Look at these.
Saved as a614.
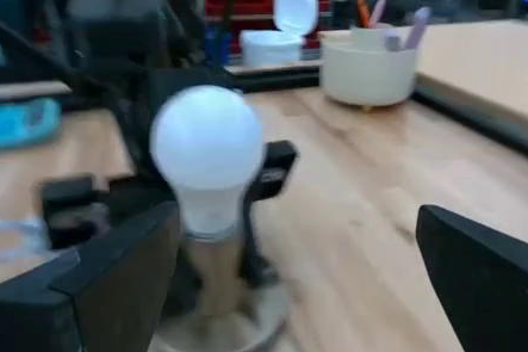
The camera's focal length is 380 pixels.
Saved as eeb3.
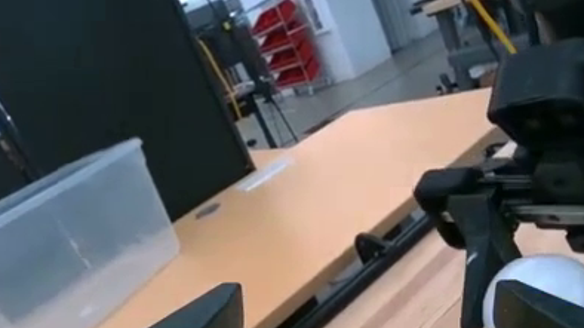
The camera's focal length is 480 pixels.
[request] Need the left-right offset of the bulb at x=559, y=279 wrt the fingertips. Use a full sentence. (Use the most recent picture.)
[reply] Measured left/right from the fingertips, the bulb at x=559, y=279 sits 0.100 m right.
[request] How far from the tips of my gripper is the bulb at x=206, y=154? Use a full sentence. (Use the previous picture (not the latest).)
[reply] The gap from the gripper tips to the bulb at x=206, y=154 is around 0.083 m.
